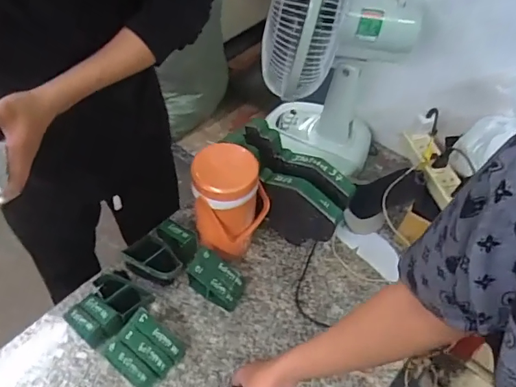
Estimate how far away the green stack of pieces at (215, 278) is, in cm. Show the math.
Opposite edges: (190, 261), (241, 297)
True size ≈ 11.9 cm
Apparent size = √((241 − 190)² + (297 − 261)²) = 62 px
Focal length ≈ 460 px
Distance from the camera = focal length × true size / apparent size = 460 × 11.9 / 62 = 88.3 cm
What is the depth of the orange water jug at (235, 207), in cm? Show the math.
Opposite edges: (223, 142), (236, 258)
True size ≈ 21.9 cm
Apparent size = √((236 − 223)² + (258 − 142)²) = 117 px
Distance from the camera = focal length × true size / apparent size = 460 × 21.9 / 117 = 86.1 cm
